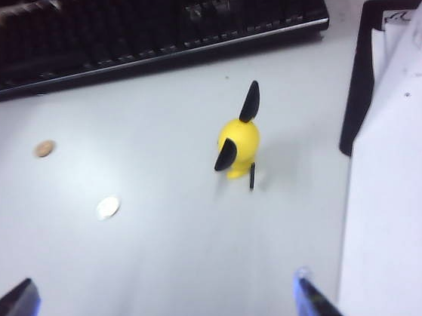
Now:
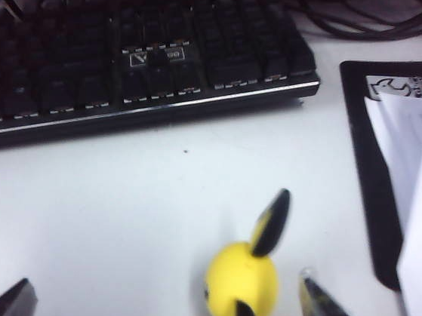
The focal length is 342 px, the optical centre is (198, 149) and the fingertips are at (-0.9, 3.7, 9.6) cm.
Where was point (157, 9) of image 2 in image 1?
out of view
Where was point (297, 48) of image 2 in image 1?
out of view
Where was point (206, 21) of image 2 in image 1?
out of view
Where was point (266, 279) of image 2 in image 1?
[249, 133]
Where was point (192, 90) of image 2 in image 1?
[231, 32]
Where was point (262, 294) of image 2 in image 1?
[245, 140]
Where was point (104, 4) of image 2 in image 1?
out of view
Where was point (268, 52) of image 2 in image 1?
out of view
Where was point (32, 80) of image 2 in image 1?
[127, 33]
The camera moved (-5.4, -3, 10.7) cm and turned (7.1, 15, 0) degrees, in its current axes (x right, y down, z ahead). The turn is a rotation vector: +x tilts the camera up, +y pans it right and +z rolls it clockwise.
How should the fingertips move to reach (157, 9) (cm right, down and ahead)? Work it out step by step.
Match in image 1: out of view, so can't triangulate
Depth by eye ≈ 28.9 cm
Right of the camera = (x - centre x) × depth / focal length = (157 - 198) × 28.9 / 342 = -3.5 cm
Down from the camera = (y - centre y) × depth / focal length = (9 - 149) × 28.9 / 342 = -11.8 cm
Offset = (right, down, depth) - fingertips = (-3.5, -11.8, 28.9) - (-0.9, 3.7, 9.6) = (-2.6, -15.5, 19.3) cm
Is that point where the fingertips would close? no
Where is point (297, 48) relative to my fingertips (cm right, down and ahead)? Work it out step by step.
Match in image 1: out of view, so can't triangulate
Depth by eye ≈ 25.0 cm
Right of the camera = (x - centre x) × depth / focal length = (297 - 198) × 25.0 / 342 = 7.2 cm
Down from the camera = (y - centre y) × depth / focal length = (48 - 149) × 25.0 / 342 = -7.4 cm
Offset = (right, down, depth) - fingertips = (7.2, -7.4, 25.0) - (-0.9, 3.7, 9.6) = (8.1, -11.1, 15.4) cm
Is that point where the fingertips would close? no
